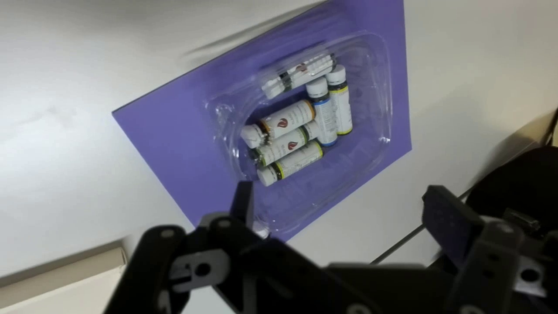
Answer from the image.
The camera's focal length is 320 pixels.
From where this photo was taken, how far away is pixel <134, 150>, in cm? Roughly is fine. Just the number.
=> 28
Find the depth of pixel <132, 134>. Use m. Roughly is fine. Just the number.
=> 0.27
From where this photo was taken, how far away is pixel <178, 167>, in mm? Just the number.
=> 310
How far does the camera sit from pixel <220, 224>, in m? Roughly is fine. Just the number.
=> 0.11
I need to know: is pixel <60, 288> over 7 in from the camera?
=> yep
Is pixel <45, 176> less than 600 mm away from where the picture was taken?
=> yep
